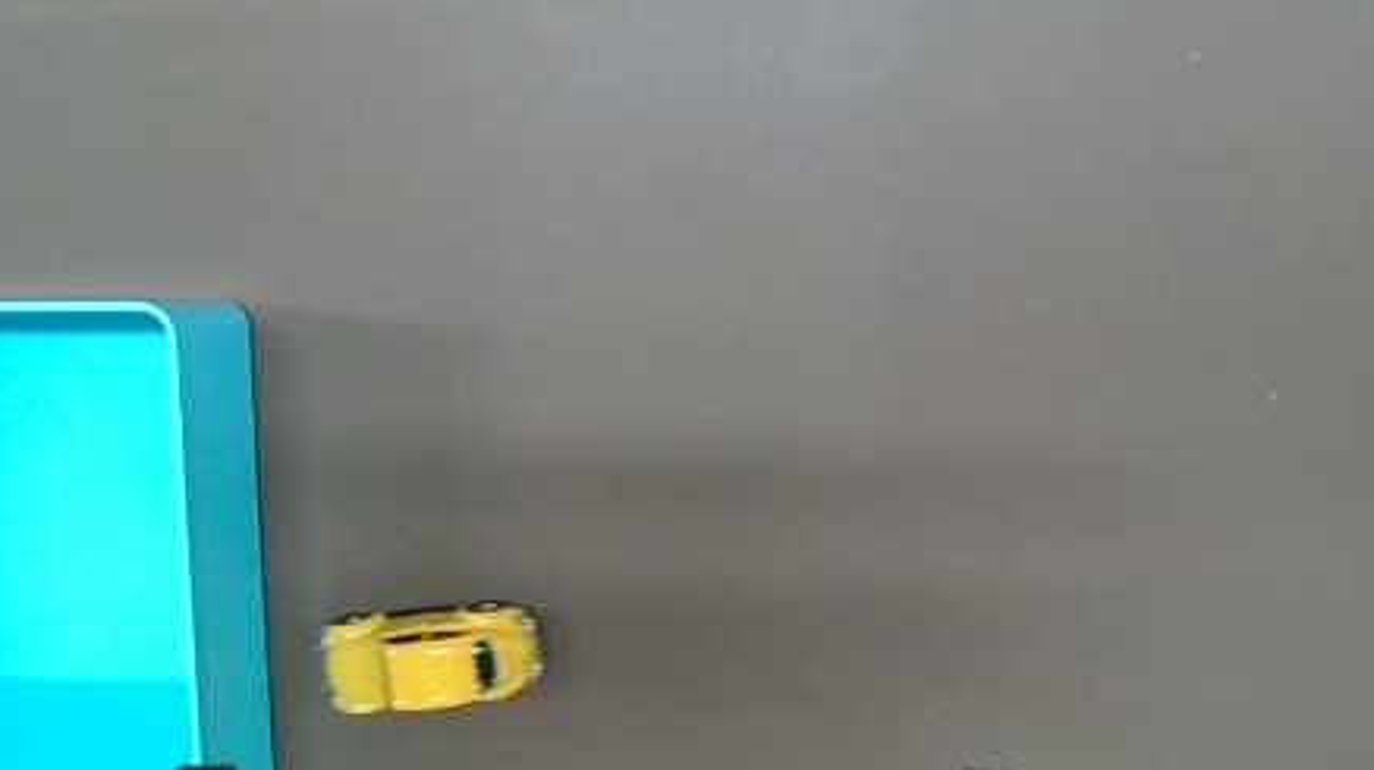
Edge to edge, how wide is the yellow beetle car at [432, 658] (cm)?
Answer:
Best guess: 4.6 cm.
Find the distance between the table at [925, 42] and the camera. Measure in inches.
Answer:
It's about 22.4 in away.
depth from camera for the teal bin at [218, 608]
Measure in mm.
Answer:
Somewhere near 555 mm.
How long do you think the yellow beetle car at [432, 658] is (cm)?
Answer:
Looks like 10.1 cm.
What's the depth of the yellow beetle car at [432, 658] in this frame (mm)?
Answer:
That's 561 mm.
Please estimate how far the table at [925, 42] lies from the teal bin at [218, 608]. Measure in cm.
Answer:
~41.8 cm
